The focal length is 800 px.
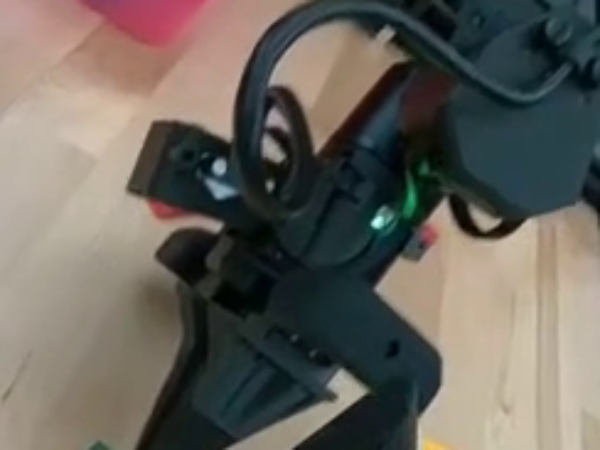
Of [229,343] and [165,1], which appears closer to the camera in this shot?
[229,343]

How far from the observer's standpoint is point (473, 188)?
0.285 meters

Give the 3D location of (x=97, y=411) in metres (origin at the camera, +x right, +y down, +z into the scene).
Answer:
(-0.086, 0.082, 0.362)

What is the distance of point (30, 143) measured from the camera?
43.6 cm

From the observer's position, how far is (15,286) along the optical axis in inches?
14.96

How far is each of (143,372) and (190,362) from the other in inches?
2.12

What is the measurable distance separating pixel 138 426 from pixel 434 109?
194 millimetres

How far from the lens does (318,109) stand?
618 mm

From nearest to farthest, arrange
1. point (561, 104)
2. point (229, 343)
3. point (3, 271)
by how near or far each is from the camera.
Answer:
1. point (561, 104)
2. point (229, 343)
3. point (3, 271)

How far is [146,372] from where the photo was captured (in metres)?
0.389

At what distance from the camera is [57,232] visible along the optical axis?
1.346 ft

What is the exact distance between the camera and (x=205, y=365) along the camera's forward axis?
12.77 inches

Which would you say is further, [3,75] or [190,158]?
[3,75]

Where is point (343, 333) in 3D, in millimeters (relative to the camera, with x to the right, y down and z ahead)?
(15, 36, 263)

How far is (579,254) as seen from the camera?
0.745 metres

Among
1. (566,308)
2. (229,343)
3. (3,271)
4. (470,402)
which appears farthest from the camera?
(566,308)

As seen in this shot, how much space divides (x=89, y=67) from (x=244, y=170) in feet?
0.824

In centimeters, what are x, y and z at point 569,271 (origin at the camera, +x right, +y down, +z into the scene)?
(24.9, 4.3, 70.8)

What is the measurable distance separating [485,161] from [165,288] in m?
0.206

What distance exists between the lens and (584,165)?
0.286 m

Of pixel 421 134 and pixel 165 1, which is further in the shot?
pixel 165 1

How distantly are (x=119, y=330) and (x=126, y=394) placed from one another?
33 millimetres

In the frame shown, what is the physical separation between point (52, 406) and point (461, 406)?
0.844 feet
